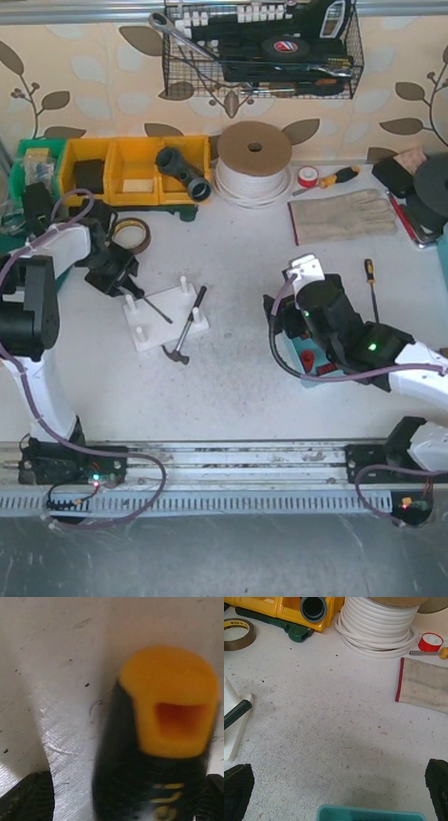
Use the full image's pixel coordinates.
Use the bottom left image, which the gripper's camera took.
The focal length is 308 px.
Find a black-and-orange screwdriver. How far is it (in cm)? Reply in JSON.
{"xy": [162, 742], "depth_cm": 6.8}
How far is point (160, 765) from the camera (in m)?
0.069
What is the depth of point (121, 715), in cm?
7.3
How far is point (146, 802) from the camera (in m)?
0.072
